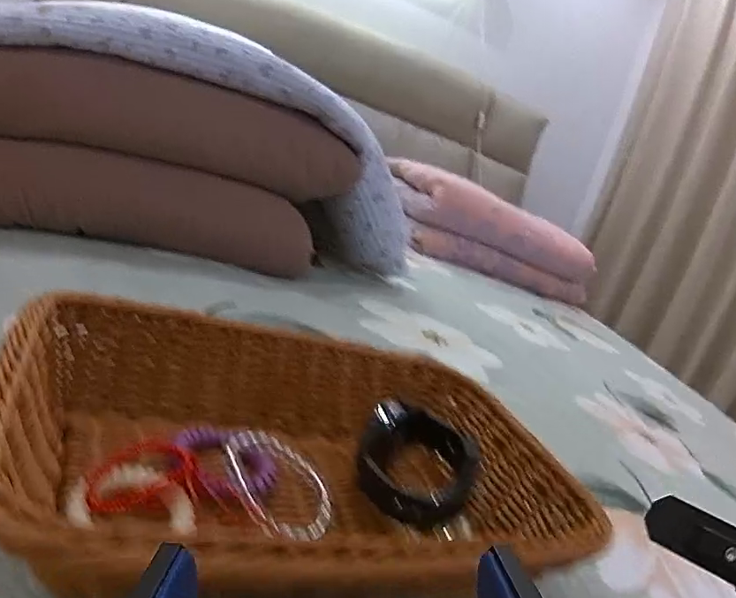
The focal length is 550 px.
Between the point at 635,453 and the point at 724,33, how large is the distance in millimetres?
2190

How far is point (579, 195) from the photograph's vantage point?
2437mm

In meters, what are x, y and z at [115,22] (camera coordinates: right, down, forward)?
(-0.282, -0.340, 0.533)

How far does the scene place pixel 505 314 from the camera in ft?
3.468

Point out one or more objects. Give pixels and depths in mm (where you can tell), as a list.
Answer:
- purple coil bracelet [260, 477]
- red cord [127, 482]
- black watch [417, 470]
- clear bead bracelet [304, 503]
- white bead bracelet [175, 513]
- pink blanket [493, 240]: 1460 mm

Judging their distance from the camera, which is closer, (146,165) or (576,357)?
(146,165)

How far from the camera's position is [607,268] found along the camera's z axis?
2.240 meters

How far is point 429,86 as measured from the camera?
185.7 cm

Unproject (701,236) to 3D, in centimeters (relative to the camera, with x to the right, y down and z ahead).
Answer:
(125.4, -29.7, 178.7)

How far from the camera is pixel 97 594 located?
0.488ft

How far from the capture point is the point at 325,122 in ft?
2.317

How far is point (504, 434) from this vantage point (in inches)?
12.78

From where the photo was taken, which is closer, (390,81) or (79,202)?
(79,202)

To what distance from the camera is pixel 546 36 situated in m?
2.101

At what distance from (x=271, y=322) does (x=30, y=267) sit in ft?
0.818

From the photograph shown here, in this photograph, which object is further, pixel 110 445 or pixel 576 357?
pixel 576 357

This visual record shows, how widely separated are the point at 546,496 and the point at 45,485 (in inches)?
10.03

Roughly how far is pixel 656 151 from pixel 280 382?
2.294 metres
